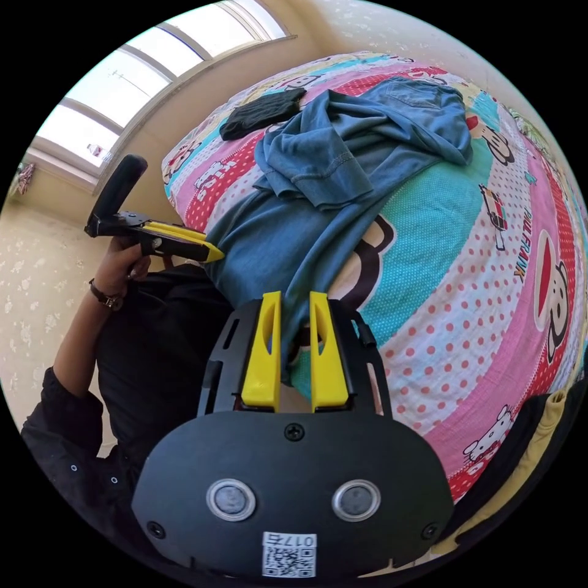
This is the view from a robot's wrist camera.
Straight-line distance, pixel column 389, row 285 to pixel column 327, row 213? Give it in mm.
~97 millimeters.
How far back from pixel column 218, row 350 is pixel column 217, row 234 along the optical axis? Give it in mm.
~136 millimeters.
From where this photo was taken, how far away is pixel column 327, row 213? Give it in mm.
~166 millimeters.
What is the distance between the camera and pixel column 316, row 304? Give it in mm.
~108 millimeters.
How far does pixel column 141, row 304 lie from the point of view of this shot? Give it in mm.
~240 millimeters.
